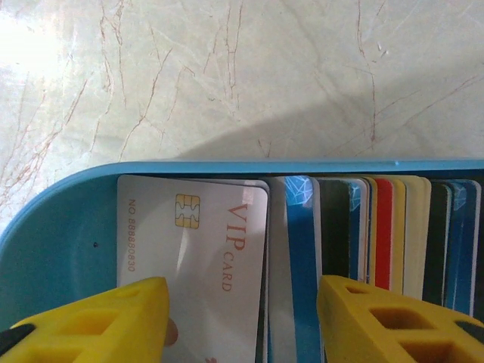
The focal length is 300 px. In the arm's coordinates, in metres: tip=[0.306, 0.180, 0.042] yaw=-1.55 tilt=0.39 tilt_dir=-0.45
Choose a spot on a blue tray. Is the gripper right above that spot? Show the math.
Blue tray: at (53, 266)
Where the gripper would land: (239, 285)
Error right in the picture ≈ -0.061 m
Error up in the picture ≈ 0.008 m
Picture right, in the arm's axes = (cos(yaw), sin(yaw)) = (cos(-1.55), sin(-1.55)) = (0.021, -1.000)
Picture up, in the arm's axes = (-sin(yaw), cos(yaw)) = (1.000, 0.021)
Move = error right × picture right + error up × picture up = -0.061 × (0.021, -1.000) + 0.008 × (1.000, 0.021) = (0.007, 0.061) m
Goal = tip + move = (0.306, 0.180) + (0.007, 0.061) = (0.313, 0.241) m
Length of the move = √(0.007² + 0.061²) = 0.061 m
Lined up (within 0.02 m)? 0.061 ≥ 0.02, so no
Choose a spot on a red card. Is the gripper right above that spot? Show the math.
Red card: at (386, 187)
Where the gripper would land: (239, 285)
Error right in the picture ≈ 0.046 m
Error up in the picture ≈ 0.033 m
Picture right, in the arm's axes = (cos(yaw), sin(yaw)) = (cos(-1.55), sin(-1.55)) = (0.021, -1.000)
Picture up, in the arm's axes = (-sin(yaw), cos(yaw)) = (1.000, 0.021)
Move = error right × picture right + error up × picture up = 0.046 × (0.021, -1.000) + 0.033 × (1.000, 0.021) = (0.034, -0.045) m
Goal = tip + move = (0.306, 0.180) + (0.034, -0.045) = (0.340, 0.135) m
Length of the move = √(0.034² + (-0.045)²) = 0.056 m
Lined up (within 0.02 m)? 0.056 ≥ 0.02, so no
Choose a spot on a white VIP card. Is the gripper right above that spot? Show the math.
White VIP card: at (195, 234)
Where the gripper would land: (239, 285)
Error right in the picture ≈ -0.015 m
Error up in the picture ≈ 0.017 m
Picture right, in the arm's axes = (cos(yaw), sin(yaw)) = (cos(-1.55), sin(-1.55)) = (0.021, -1.000)
Picture up, in the arm's axes = (-sin(yaw), cos(yaw)) = (1.000, 0.021)
Move = error right × picture right + error up × picture up = -0.015 × (0.021, -1.000) + 0.017 × (1.000, 0.021) = (0.017, 0.015) m
Goal = tip + move = (0.306, 0.180) + (0.017, 0.015) = (0.323, 0.195) m
Length of the move = √(0.017² + 0.015²) = 0.023 m
Lined up (within 0.02 m)? 0.023 ≥ 0.02, so no
